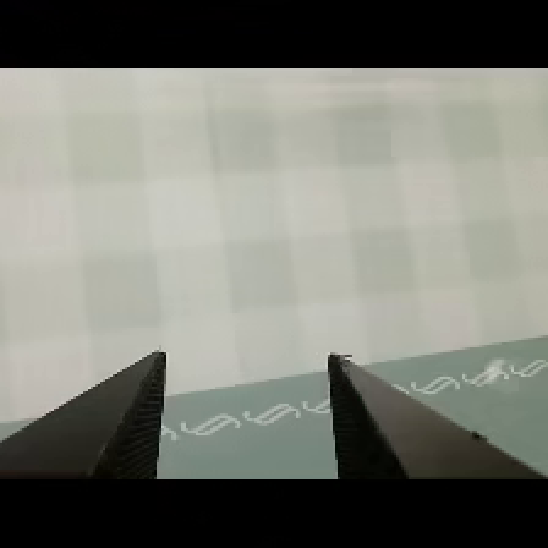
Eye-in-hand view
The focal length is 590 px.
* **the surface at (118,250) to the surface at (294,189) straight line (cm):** 11
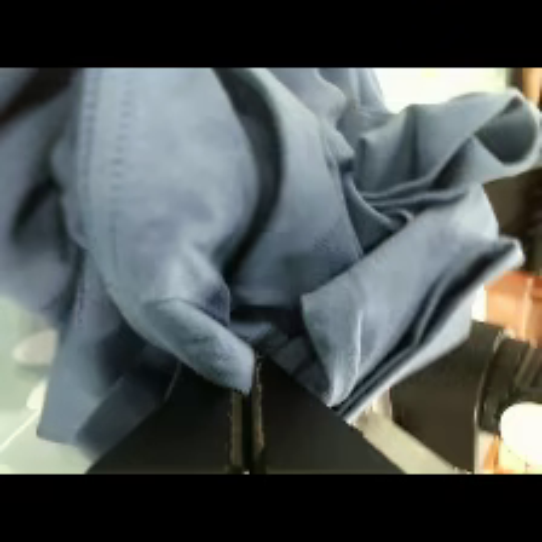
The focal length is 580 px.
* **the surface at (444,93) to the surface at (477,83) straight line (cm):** 9
